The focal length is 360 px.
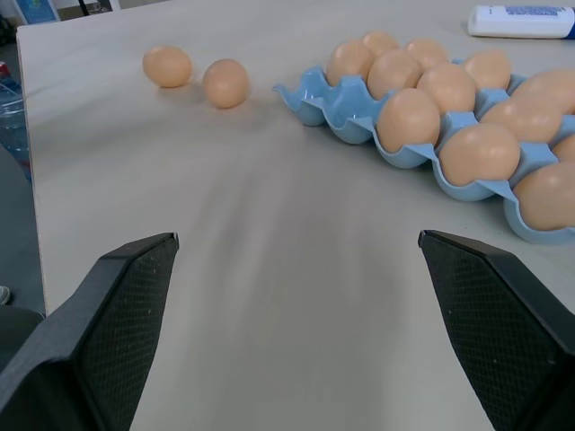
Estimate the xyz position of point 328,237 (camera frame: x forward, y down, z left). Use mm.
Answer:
(212, 14, -28)

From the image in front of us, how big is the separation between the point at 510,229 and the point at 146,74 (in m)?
0.352

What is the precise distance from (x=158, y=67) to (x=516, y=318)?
37.3 cm

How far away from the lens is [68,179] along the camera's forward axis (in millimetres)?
269

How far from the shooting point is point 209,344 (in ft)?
0.549

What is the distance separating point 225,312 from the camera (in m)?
0.180

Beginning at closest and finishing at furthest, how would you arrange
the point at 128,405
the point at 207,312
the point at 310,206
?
the point at 128,405 → the point at 207,312 → the point at 310,206

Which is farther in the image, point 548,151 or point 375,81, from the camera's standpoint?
point 375,81

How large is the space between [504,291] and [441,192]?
18.6cm

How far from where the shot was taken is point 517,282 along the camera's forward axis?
0.067 metres

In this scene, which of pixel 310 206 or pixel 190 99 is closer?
pixel 310 206

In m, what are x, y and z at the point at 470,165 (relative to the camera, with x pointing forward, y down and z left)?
(0.205, -0.028, -0.110)

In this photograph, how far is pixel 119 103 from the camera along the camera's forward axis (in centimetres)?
35.5

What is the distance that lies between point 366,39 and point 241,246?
243mm

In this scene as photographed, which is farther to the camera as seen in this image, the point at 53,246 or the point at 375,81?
the point at 375,81

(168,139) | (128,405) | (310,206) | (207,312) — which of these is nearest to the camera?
(128,405)

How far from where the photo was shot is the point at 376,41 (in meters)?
0.327

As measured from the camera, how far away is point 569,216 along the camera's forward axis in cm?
18.0

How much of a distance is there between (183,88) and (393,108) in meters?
0.233

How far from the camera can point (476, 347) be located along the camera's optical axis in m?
0.075

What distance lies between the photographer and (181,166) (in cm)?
27.1

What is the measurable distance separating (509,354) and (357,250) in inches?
5.49

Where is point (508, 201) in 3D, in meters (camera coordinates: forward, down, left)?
(0.197, -0.007, -0.127)
